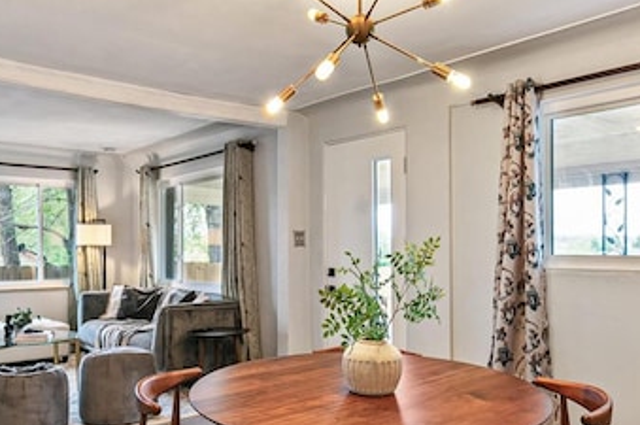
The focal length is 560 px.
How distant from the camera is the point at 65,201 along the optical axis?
687 centimetres

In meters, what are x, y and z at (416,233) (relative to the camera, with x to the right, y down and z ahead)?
(0.66, 0.16, 3.96)

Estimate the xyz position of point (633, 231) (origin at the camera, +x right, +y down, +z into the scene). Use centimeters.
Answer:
(163, 11, 305)

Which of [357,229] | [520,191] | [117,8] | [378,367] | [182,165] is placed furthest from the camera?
[182,165]

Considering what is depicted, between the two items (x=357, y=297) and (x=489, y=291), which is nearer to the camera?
(x=357, y=297)

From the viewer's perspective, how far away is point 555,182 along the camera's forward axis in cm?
337

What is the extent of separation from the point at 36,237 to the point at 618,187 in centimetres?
614

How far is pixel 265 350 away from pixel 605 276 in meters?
3.00

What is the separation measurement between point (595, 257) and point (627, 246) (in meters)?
0.16

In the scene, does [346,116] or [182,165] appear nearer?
[346,116]

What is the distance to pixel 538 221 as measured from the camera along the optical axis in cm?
324

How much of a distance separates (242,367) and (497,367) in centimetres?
166

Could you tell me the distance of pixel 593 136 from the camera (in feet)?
10.6

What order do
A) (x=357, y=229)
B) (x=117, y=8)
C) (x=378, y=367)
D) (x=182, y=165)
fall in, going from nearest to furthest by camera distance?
(x=378, y=367), (x=117, y=8), (x=357, y=229), (x=182, y=165)

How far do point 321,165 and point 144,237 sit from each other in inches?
121

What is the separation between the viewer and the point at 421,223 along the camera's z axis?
3926mm

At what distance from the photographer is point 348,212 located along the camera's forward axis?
4.50 m

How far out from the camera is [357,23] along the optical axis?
2.10m

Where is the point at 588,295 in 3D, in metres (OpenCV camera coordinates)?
(1.45, 0.46, 3.12)

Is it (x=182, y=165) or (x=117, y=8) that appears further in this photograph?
(x=182, y=165)

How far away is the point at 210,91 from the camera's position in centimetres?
422

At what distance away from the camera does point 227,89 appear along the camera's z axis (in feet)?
13.7

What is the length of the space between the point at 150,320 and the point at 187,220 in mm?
1230
